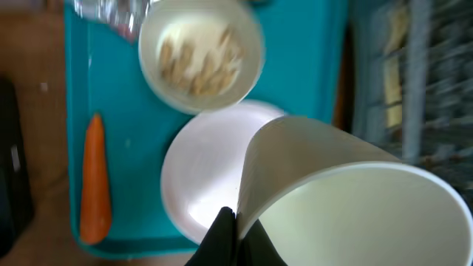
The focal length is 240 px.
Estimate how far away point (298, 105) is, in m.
0.306
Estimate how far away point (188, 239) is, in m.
0.306
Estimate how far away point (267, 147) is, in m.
0.123
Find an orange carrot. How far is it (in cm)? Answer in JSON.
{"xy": [96, 209], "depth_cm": 25.3}
